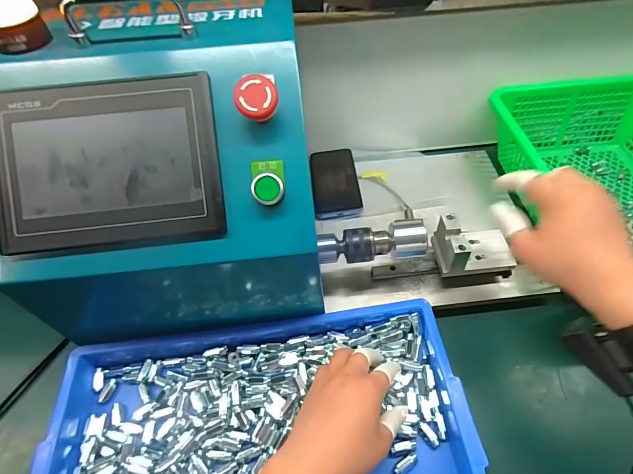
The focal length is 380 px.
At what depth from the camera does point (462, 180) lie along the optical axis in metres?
0.598

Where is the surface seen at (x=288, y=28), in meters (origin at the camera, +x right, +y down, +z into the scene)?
(-0.026, -0.203, 0.392)

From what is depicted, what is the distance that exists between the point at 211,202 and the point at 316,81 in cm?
37.1

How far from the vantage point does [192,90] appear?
14.47 inches

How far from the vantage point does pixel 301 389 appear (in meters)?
0.407

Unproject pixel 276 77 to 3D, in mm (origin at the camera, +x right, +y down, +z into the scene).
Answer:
(-36, -149, 374)

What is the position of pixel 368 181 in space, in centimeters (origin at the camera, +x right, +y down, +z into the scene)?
(8.5, -8.6, 61.2)

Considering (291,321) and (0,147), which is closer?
(0,147)

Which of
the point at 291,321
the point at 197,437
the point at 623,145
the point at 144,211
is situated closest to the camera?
the point at 144,211

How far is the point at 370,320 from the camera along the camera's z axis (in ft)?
1.509

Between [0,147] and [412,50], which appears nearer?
[0,147]

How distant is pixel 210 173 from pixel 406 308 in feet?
0.894

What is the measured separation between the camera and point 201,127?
14.48 inches

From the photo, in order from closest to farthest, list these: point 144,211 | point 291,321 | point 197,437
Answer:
point 144,211 → point 197,437 → point 291,321

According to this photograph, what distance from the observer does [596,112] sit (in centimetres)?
64.4

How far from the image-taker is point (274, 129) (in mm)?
373

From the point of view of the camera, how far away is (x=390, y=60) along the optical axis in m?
0.657

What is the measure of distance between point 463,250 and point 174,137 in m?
0.324

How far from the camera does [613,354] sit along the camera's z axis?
0.976 ft

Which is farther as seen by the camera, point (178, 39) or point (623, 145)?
point (623, 145)

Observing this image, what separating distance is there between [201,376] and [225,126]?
0.282 m

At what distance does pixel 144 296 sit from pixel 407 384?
14.01 inches

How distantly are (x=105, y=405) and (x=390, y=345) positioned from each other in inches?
13.35
